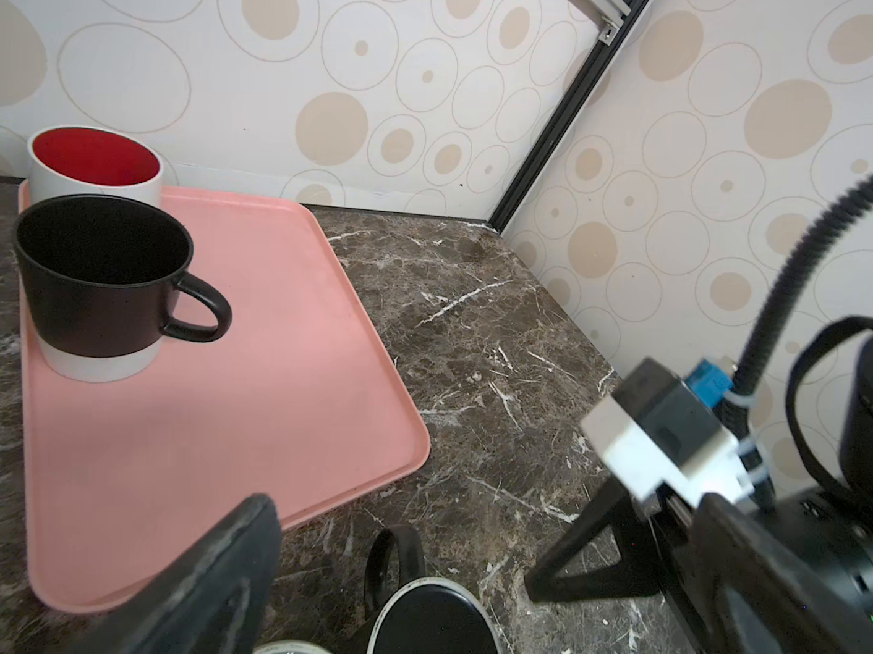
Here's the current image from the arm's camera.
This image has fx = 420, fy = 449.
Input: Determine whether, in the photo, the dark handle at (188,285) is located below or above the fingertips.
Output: above
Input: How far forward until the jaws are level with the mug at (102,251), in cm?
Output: 22.6 centimeters
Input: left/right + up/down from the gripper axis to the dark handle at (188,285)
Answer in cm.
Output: left 20.4 centimeters, down 4.4 centimeters
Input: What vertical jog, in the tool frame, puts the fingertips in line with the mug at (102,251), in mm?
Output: down 30 millimeters
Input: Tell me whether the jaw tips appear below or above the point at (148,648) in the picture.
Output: above
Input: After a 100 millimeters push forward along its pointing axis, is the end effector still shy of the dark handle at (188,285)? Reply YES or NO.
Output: YES
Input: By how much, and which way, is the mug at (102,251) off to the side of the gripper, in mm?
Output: left 278 millimeters
